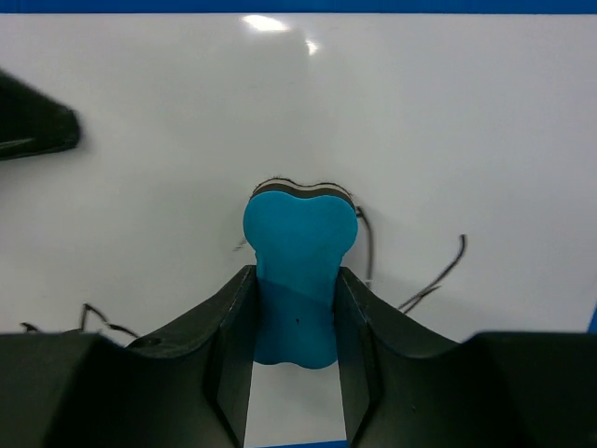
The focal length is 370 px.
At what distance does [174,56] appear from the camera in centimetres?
13.3

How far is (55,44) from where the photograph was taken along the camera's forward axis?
0.421 ft

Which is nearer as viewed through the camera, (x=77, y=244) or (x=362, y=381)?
(x=362, y=381)

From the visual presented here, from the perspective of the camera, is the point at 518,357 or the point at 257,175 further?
the point at 257,175

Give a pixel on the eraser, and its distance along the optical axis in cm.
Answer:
[298, 252], 12.6 cm

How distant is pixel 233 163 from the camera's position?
0.478 feet

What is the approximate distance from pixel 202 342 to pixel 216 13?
11.5 cm

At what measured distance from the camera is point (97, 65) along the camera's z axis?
0.431 ft

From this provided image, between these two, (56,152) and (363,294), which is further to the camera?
(56,152)

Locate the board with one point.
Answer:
[420,120]

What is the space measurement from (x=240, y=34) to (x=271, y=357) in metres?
0.120

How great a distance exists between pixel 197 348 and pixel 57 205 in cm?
11.3

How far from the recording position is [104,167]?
141mm

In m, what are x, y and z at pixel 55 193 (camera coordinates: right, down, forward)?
(-0.094, -0.011, 0.142)

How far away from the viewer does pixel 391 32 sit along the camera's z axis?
13.7cm

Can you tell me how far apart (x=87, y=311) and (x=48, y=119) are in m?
0.082

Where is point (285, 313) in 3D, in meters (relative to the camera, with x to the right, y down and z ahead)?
(-0.004, 0.033, 0.133)

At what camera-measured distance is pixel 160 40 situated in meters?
0.131

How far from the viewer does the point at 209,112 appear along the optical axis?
140 millimetres
